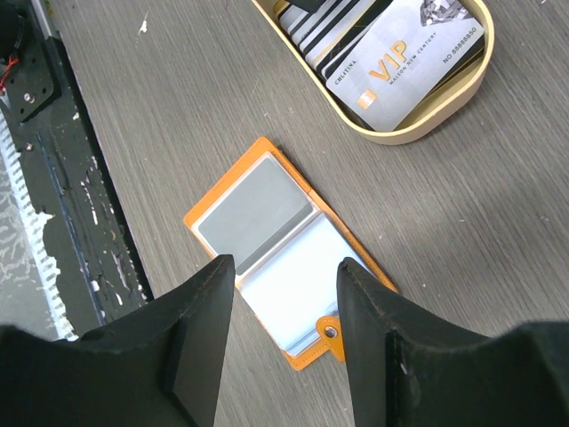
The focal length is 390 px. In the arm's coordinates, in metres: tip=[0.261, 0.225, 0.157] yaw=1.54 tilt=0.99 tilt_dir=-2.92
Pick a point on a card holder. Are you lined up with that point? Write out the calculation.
Card holder: pixel (252, 270)
Spot straight below the gripper: (356, 255)
Offset right in the image ≈ -0.083 m
Offset up in the image ≈ -0.013 m
Image right, in the arm's axes = (cos(yaw), sin(yaw)) = (cos(1.54), sin(1.54)) = (0.031, 1.000)
Image up, in the arm's axes = (-sin(yaw), cos(yaw)) = (-1.000, 0.031)
Move = offset right * image right + offset up * image up = -0.083 * (0.031, 1.000) + (-0.013) * (-1.000, 0.031) = (0.010, -0.083) m
New position = tip + move = (0.261, 0.225) + (0.010, -0.083) = (0.271, 0.142) m
Length of the move = sqrt(0.010^2 + (-0.083)^2) = 0.084 m
Lined up (within 0.02 m)? 0.084 >= 0.02, so no
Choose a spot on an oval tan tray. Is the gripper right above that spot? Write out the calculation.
Oval tan tray: pixel (453, 95)
Spot straight below the gripper: (356, 255)
Offset right in the image ≈ 0.068 m
Offset up in the image ≈ 0.093 m
Image right, in the arm's axes = (cos(yaw), sin(yaw)) = (cos(1.54), sin(1.54)) = (0.031, 1.000)
Image up, in the arm's axes = (-sin(yaw), cos(yaw)) = (-1.000, 0.031)
Move = offset right * image right + offset up * image up = 0.068 * (0.031, 1.000) + 0.093 * (-1.000, 0.031) = (-0.091, 0.071) m
New position = tip + move = (0.261, 0.225) + (-0.091, 0.071) = (0.170, 0.296) m
Length of the move = sqrt((-0.091)^2 + 0.071^2) = 0.115 m
Lined up (within 0.02 m)? 0.115 >= 0.02, so no
